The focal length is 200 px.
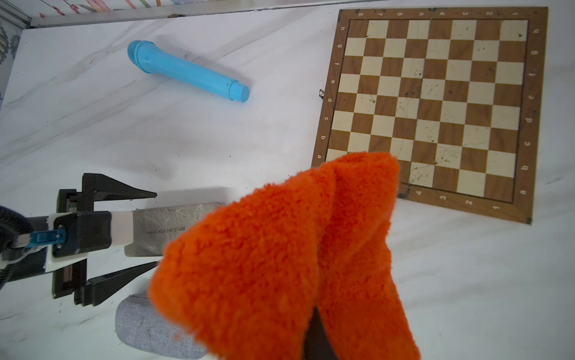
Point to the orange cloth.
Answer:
(280, 255)

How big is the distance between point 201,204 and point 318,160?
17.7cm

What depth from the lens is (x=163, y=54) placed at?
334 mm

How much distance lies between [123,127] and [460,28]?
1.807 ft

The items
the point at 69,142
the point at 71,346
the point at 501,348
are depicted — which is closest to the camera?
the point at 501,348

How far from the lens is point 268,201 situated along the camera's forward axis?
0.069 meters

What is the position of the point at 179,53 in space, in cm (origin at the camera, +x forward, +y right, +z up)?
(37.5, -19.0, 20.7)

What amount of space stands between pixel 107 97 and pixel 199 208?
32.0cm

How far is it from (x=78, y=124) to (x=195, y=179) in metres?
0.304

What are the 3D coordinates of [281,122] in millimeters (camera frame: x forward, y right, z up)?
(310, 0, 72)

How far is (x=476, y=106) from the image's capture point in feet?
0.788

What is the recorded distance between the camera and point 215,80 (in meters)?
0.313

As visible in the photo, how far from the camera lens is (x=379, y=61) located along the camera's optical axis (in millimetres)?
273

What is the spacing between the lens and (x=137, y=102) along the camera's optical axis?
38.2cm

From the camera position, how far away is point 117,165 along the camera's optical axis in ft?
1.225

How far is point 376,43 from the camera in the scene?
0.278m

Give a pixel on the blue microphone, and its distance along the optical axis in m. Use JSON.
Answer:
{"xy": [186, 69], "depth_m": 0.325}

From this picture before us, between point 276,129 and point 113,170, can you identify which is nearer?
point 276,129

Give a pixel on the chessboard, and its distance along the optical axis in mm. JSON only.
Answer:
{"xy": [436, 103], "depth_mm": 251}

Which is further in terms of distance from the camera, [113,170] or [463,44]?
[113,170]
